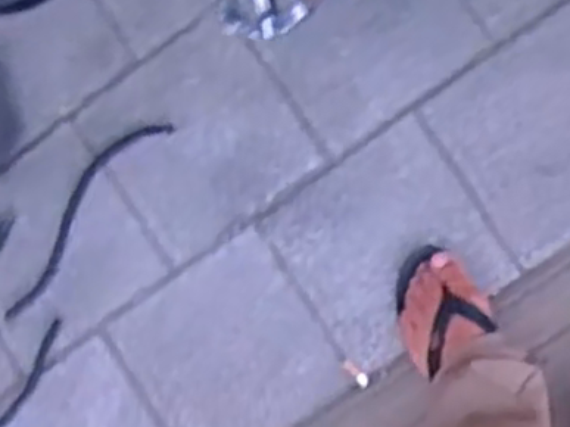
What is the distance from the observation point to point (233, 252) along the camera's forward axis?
49.45 inches

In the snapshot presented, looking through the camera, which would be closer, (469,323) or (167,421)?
(469,323)

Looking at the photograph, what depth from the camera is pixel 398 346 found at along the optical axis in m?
1.223

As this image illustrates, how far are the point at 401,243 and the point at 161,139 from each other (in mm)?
334

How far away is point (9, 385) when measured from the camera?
135.4 cm

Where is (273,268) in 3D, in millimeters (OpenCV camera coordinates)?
(-14, 69, 1252)

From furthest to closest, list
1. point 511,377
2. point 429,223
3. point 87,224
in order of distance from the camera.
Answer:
point 87,224 → point 429,223 → point 511,377

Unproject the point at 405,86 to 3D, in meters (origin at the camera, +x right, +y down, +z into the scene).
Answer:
(0.150, -0.158, 1.220)

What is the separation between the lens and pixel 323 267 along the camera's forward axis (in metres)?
1.244

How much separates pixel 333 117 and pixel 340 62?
6.8 cm

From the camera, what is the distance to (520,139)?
3.859 ft

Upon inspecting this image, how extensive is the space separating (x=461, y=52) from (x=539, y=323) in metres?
0.346

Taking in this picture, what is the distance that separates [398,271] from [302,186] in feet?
0.526

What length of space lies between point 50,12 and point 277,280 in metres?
0.445

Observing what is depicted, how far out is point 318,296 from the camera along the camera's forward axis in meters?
1.246

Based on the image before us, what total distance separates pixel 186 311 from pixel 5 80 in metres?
0.384

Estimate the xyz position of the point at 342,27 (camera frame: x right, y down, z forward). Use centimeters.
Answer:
(7.1, -23.0, 122.4)

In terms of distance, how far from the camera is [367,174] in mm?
1225

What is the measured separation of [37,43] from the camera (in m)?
1.323

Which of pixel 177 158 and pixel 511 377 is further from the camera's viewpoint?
pixel 177 158

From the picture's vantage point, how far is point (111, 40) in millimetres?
1329

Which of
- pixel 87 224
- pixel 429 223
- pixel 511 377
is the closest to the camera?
pixel 511 377

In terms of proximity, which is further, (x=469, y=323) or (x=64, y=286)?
(x=64, y=286)
